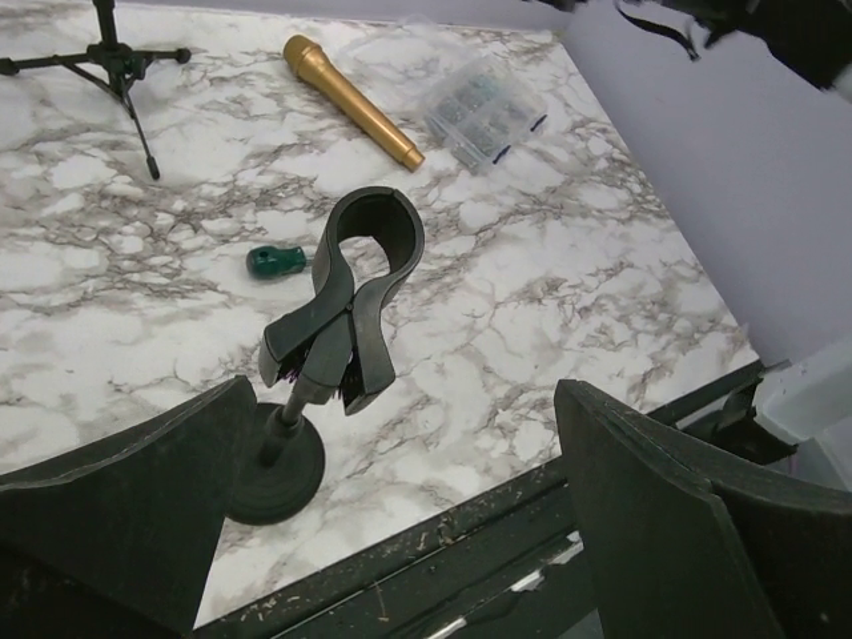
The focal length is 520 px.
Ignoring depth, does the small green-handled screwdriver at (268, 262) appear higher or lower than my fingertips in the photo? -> In the photo, the small green-handled screwdriver at (268, 262) appears higher than the fingertips.
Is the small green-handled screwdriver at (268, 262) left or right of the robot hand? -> Confirmed: left.
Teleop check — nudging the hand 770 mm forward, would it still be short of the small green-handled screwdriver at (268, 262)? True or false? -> False.
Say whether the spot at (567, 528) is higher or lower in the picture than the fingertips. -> In the picture, the spot at (567, 528) appears lower than the fingertips.
